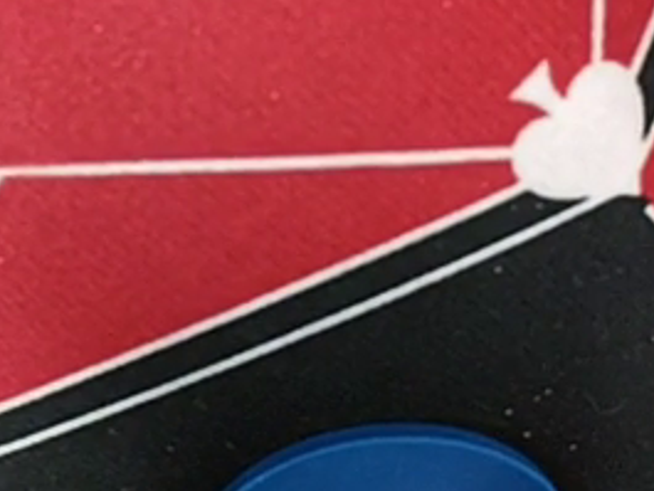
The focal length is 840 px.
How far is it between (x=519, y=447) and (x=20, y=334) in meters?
0.058

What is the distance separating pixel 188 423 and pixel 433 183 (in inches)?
1.48

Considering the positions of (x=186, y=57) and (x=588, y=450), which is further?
(x=588, y=450)

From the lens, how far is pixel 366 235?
0.083 m

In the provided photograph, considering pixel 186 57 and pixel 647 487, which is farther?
pixel 647 487

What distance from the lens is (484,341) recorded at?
0.293 feet

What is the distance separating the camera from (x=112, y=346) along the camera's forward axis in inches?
3.41

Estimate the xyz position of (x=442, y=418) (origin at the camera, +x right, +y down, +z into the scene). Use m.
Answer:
(0.013, 0.020, 0.093)

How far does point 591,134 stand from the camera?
3.19 inches

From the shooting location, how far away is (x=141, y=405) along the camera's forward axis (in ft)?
0.294

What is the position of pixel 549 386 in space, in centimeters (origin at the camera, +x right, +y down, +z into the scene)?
(2.5, 1.6, 9.2)

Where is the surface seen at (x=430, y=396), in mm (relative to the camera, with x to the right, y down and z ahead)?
(11, 17, 92)

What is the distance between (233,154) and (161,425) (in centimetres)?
3.2

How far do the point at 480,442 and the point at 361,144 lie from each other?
0.038 metres

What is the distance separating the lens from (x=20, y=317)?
8.4cm

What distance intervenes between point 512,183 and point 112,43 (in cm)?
4.1

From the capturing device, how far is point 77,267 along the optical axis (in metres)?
0.083

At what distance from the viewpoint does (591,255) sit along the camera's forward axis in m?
0.086

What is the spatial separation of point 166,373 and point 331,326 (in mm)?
18

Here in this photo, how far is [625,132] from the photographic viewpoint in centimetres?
8.1
